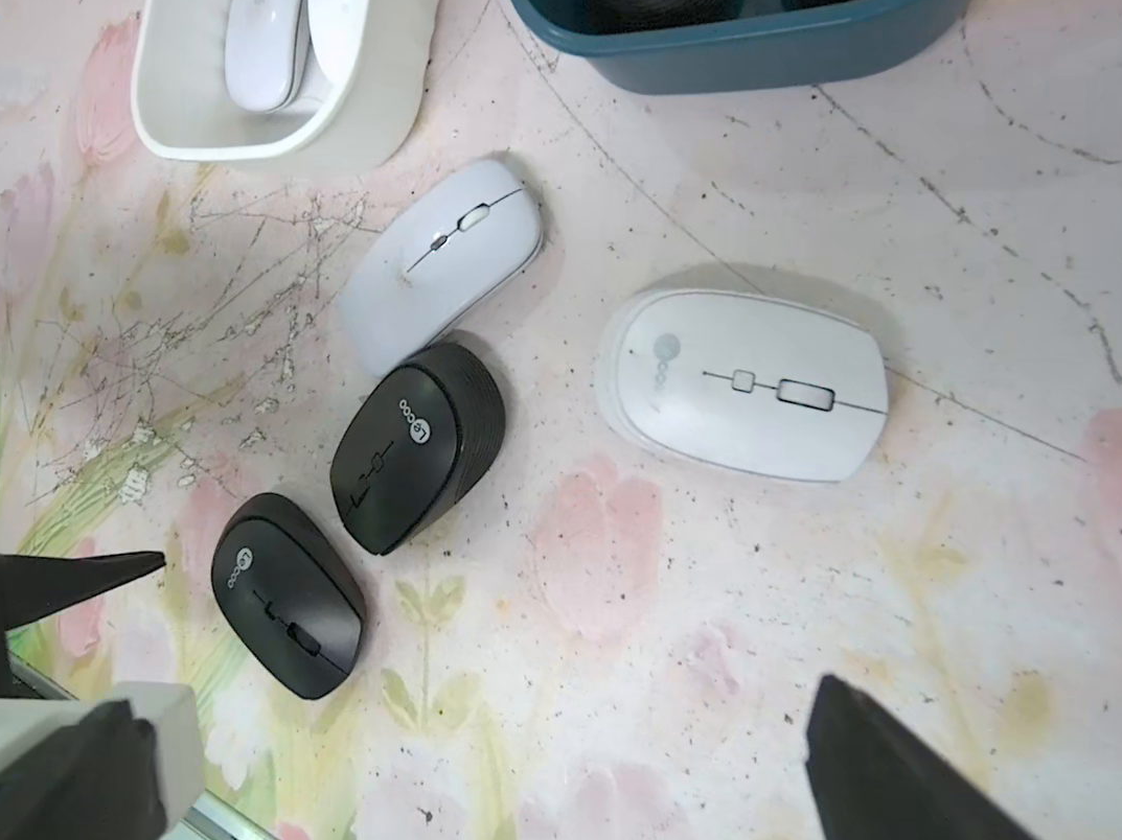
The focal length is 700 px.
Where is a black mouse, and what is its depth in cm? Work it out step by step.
Location: (289, 598)
Endpoints: (231, 519), (348, 675)
Apparent size = √((348 − 231)² + (675 − 519)²) = 195 px
Physical size ≈ 8.9 cm
Distance = focal length × physical size / apparent size = 700 × 8.9 / 195 = 31.9 cm
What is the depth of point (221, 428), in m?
0.40
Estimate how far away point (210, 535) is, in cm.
39.5
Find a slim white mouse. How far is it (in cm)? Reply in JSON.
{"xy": [735, 380], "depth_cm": 23.5}
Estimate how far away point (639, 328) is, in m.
0.25
